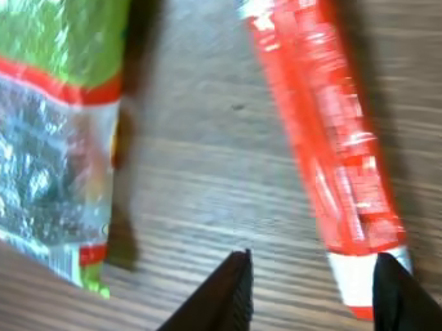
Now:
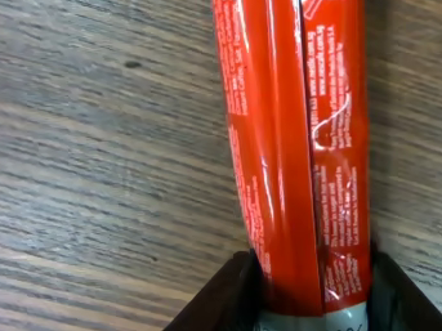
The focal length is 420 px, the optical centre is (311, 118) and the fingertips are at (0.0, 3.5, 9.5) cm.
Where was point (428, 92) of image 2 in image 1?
[415, 89]
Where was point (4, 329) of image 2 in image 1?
[203, 268]
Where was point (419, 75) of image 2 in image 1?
[405, 80]
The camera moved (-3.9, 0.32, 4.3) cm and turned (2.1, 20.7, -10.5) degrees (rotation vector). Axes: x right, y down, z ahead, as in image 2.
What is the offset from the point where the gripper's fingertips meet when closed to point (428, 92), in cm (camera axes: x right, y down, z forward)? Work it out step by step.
Match in image 1: (415, 89)
Lens distortion: small
With the camera's turn undone = (415, 89) rotated by (-2.1, -20.7, 10.5) degrees = (264, 110)
Shift in x = 264 - 428 = -164 px
Pixels from centre = 264 - 311 = -47 px
Depth = (focal length · move right - pixels from centre · move ahead) / shift = (420 · (-3.9) - (-47) · 4.3) / (-164) = (-1638 - (-202.1)) / (-164) = -1435.9 / (-164) = 8.8 cm
Right of the camera = (x - centre x) · depth / focal length = (428 - 311) · 8.8 / 420 = 2.5 cm
Down from the camera = (y - centre y) · depth / focal length = (92 - 118) · 8.8 / 420 = -0.5 cm
From the fingertips = (right, down, depth) - fingertips = (2.5, -0.5, 8.8) - (0.0, 3.5, 9.5) = (2.5, -4.0, -0.7) cm
Would closing now pinch that exact spot? no
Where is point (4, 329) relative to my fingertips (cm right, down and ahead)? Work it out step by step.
Match in image 1: (203, 268)
Lens distortion: small
With the camera's turn undone = (203, 268) rotated by (-2.1, -20.7, 10.5) degrees = (-23, 275)
Shift in y = 275 - 329 = -54 px
Pixels from centre = 275 - 118 = 157 px
Depth = (focal length · move down - pixels from centre · move ahead) / shift = (420 · 0.32 - 157 · 4.3) / (-54) = (134.4 - 675.1) / (-54) = -540.7 / (-54) = 10.0 cm
Right of the camera = (x - centre x) · depth / focal length = (4 - 311) · 10.0 / 420 = -7.3 cm
Down from the camera = (y - centre y) · depth / focal length = (329 - 118) · 10.0 / 420 = 5.0 cm
From the fingertips = (right, down, depth) - fingertips = (-7.3, 5.0, 10.0) - (0.0, 3.5, 9.5) = (-7.3, 1.5, 0.5) cm
Would closing now pinch that exact spot? no
